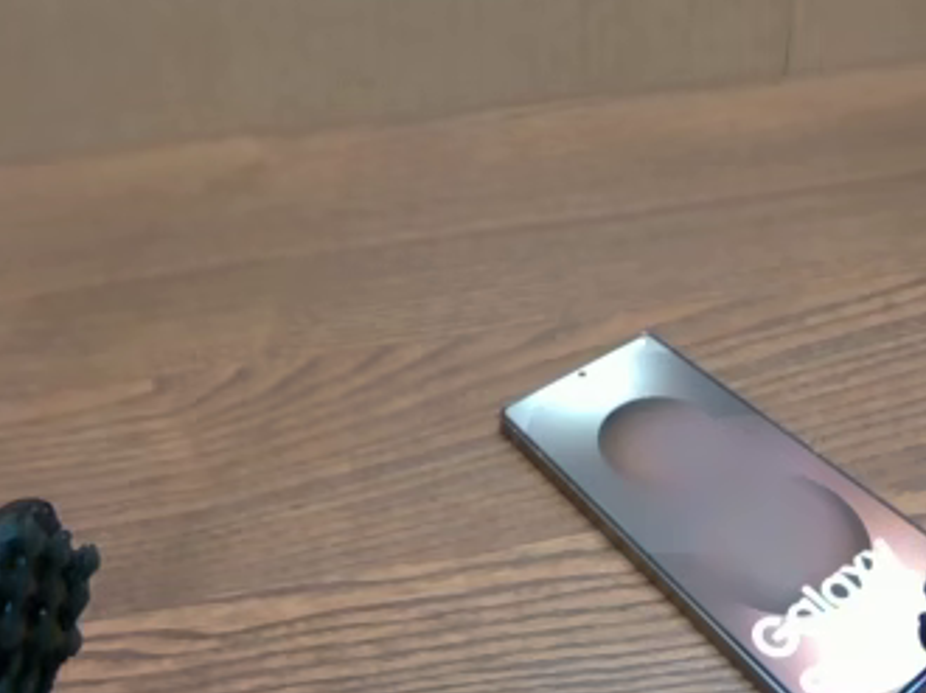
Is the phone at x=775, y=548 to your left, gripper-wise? No.
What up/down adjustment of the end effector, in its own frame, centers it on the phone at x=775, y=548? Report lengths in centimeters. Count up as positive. -14.7
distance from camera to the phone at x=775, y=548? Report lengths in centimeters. 28.8
